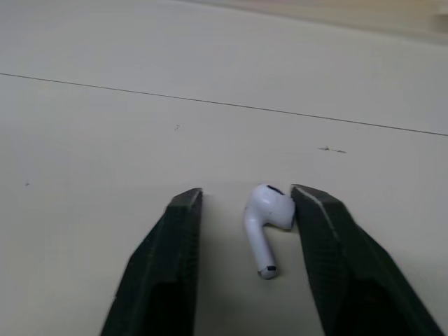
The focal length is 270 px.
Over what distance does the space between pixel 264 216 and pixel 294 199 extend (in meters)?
0.013

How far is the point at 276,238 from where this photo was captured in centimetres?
9.4

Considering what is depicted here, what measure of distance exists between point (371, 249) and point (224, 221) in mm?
50

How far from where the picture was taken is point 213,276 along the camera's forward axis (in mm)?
90

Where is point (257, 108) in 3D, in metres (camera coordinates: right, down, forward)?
(0.017, -0.032, 0.143)

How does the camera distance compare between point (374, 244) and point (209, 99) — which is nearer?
point (374, 244)

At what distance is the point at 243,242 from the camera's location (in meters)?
0.097

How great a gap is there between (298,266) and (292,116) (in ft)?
0.252

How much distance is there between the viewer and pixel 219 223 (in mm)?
98

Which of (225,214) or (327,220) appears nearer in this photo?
(327,220)

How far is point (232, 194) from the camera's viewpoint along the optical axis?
4.14 inches

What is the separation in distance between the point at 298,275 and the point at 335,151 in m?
0.062

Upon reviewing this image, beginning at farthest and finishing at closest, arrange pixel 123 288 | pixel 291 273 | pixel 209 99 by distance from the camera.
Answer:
pixel 209 99 > pixel 291 273 > pixel 123 288

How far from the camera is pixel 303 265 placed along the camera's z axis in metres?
0.093

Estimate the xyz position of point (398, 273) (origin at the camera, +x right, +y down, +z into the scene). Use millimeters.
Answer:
(40, 24, 62)

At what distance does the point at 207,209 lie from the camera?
101mm

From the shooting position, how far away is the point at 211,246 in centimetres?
9.6

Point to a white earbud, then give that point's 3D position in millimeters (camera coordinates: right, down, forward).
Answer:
(269, 209), at (14, 13, 89)
